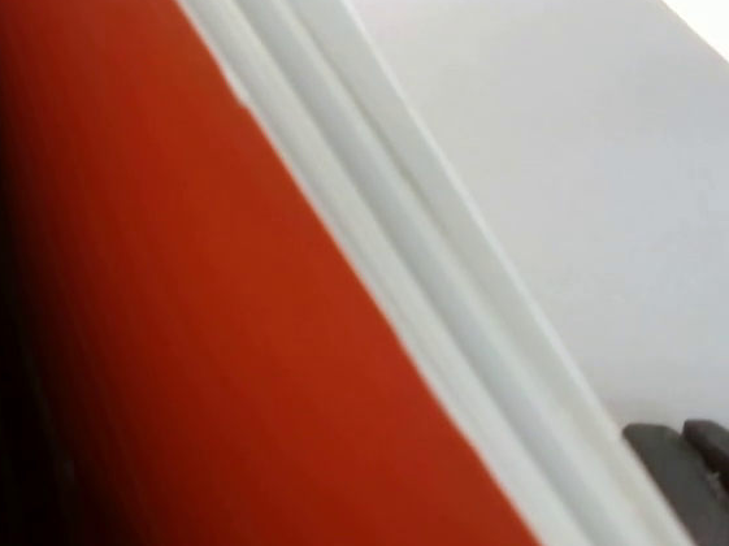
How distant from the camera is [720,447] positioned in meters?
0.102

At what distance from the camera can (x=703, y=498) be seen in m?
0.089

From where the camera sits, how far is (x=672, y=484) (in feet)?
0.305

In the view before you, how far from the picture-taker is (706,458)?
0.100m

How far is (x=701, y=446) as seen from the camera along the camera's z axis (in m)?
0.103
